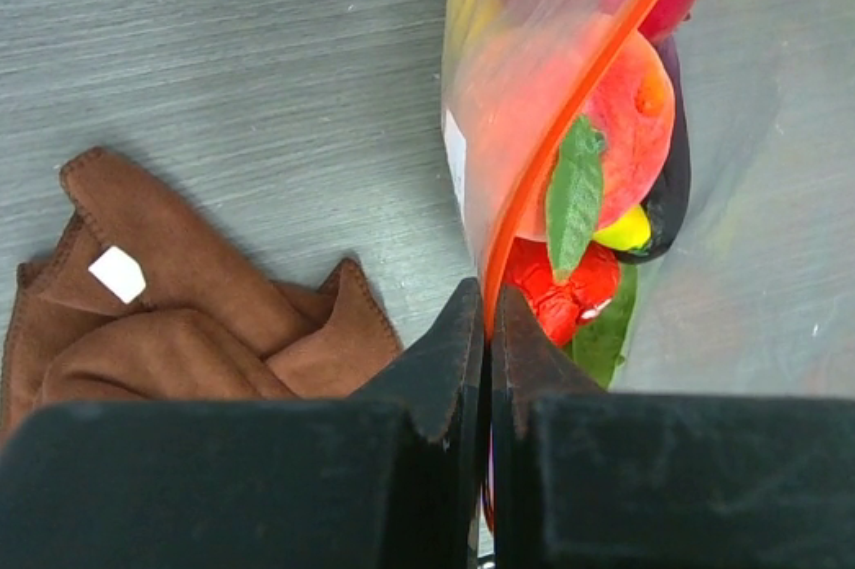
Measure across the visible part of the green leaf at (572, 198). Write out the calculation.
Actual span ≈ 1.6 cm
Opposite edges: (546, 198), (600, 200)
Span in the image = √((600 - 546)² + (200 - 198)²) = 54 px
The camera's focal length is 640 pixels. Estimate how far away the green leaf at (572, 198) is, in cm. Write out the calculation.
Depth = focal length · actual span / span in the image = 640 · 1.6 / 54 = 19.0 cm
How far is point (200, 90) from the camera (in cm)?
31.1
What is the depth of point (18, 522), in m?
0.03
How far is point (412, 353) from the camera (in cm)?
10.0
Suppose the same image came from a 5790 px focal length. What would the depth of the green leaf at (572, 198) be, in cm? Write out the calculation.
Depth = focal length · actual span / span in the image = 5790 · 1.6 / 54 = 171.6 cm
